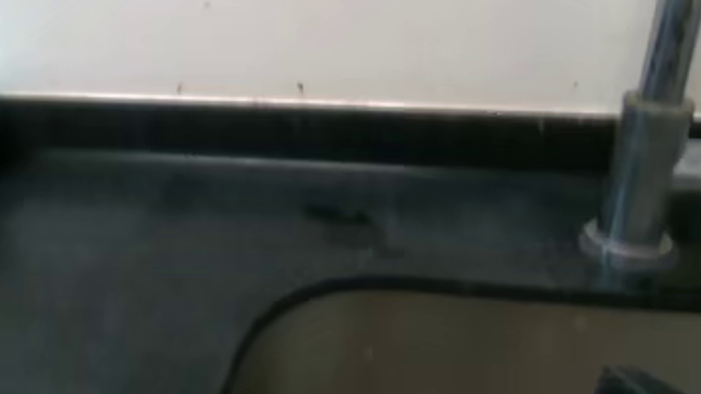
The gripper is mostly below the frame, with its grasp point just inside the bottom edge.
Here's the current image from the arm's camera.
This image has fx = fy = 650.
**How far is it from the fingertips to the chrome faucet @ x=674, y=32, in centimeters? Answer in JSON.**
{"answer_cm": 35.0}

